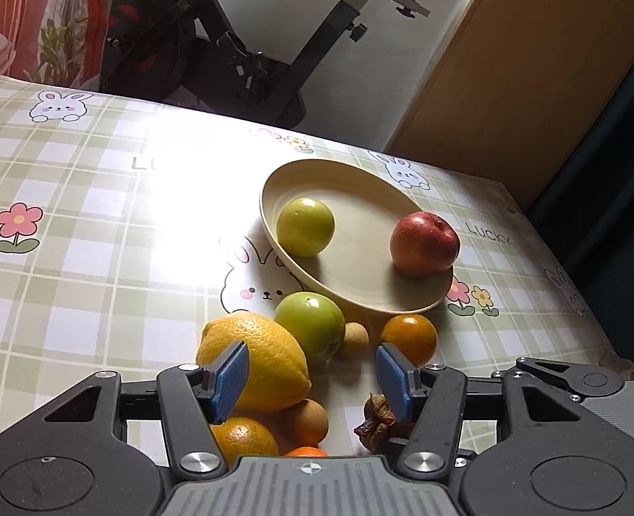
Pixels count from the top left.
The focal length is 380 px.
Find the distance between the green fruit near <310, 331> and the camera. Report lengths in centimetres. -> 23.0 cm
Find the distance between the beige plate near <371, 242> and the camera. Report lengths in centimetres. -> 36.9 cm
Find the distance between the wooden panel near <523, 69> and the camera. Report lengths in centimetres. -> 54.3 cm
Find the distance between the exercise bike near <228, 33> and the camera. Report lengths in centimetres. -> 76.1 cm
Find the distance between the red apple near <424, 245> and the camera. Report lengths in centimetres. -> 31.6 cm
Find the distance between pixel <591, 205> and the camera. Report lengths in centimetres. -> 57.2 cm
